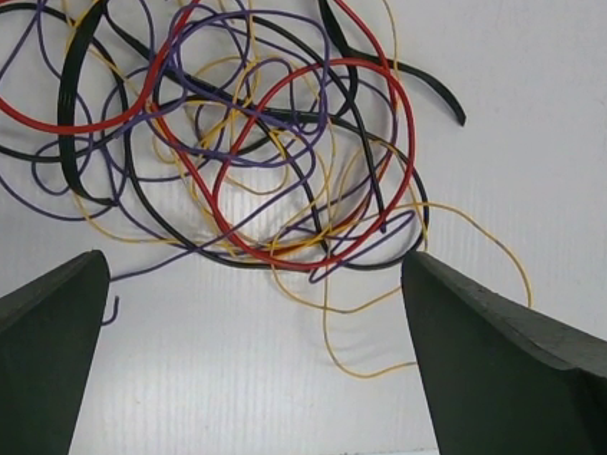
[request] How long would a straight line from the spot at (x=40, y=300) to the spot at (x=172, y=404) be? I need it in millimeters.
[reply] about 208mm
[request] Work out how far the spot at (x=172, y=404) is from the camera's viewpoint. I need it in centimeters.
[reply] about 29.2cm
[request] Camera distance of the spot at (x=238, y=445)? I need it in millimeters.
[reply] about 307mm
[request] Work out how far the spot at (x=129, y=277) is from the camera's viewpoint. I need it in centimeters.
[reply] about 28.0cm
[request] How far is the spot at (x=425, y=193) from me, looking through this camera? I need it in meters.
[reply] about 0.339m
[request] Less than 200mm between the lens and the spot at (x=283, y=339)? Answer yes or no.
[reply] no
